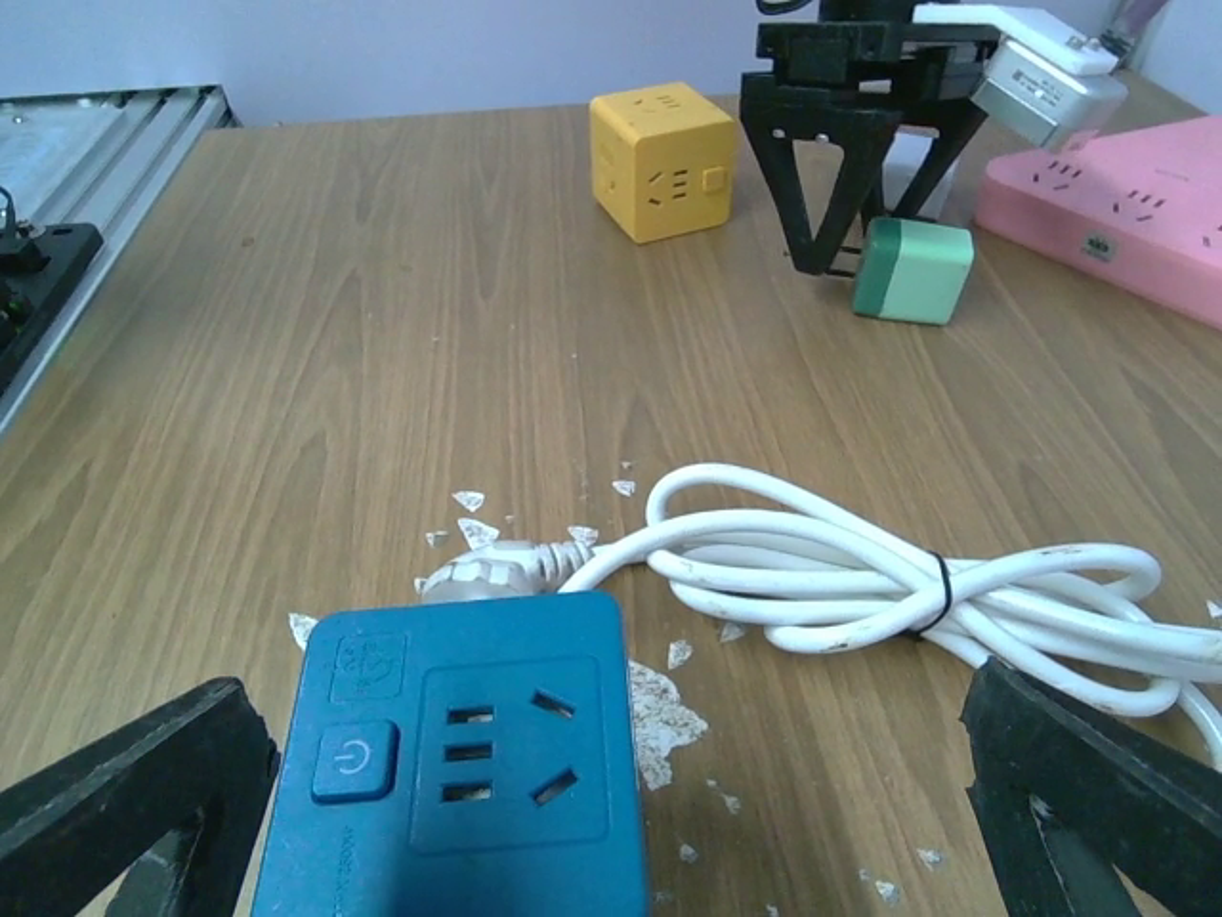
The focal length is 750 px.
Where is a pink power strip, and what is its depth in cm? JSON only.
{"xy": [1127, 209], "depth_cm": 36.1}
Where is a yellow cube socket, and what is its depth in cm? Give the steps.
Pixel: (663, 144)
Endpoints: (661, 87), (667, 236)
Span in pixels = √((667 - 661)² + (236 - 87)²) = 149 px
Actual span ≈ 7.9 cm
Distance from the camera = focal length · actual span / span in pixels = 750 · 7.9 / 149 = 39.8 cm
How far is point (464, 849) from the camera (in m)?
0.113
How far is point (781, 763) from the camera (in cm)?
21.1
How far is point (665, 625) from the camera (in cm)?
24.3
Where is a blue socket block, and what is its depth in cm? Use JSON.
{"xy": [461, 772], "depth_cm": 12.1}
